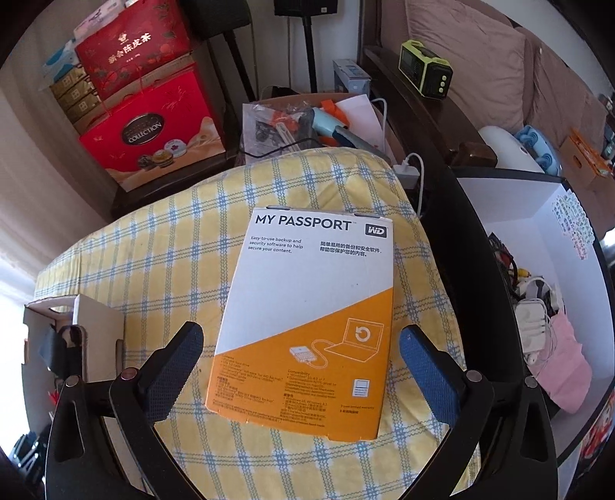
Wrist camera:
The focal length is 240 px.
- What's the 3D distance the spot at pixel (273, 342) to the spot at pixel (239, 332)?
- About 2.1 cm apart.
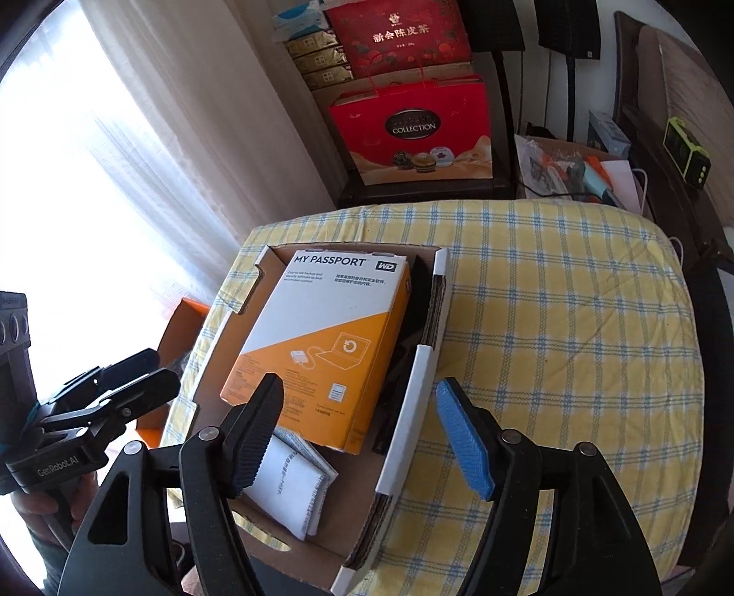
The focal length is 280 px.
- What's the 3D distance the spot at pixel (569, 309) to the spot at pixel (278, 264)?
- About 28.6 cm apart.
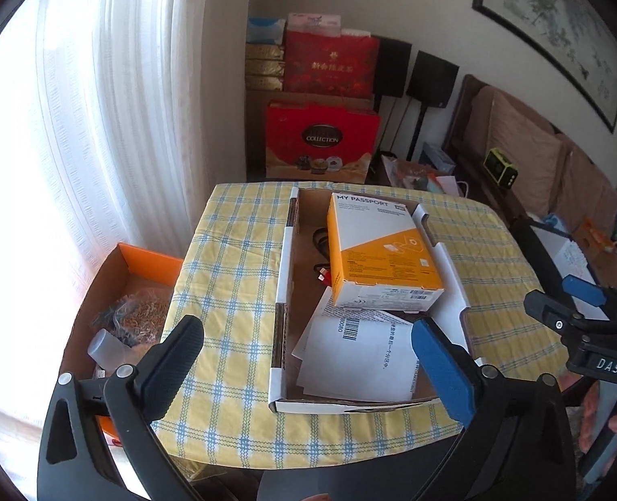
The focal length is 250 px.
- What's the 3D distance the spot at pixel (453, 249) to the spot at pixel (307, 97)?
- About 58.8 cm apart.
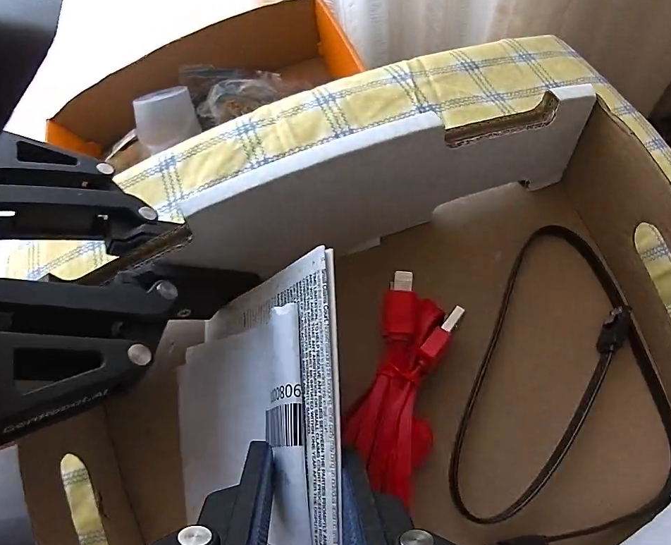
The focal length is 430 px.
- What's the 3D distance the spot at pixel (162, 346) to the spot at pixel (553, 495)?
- About 17.5 cm apart.
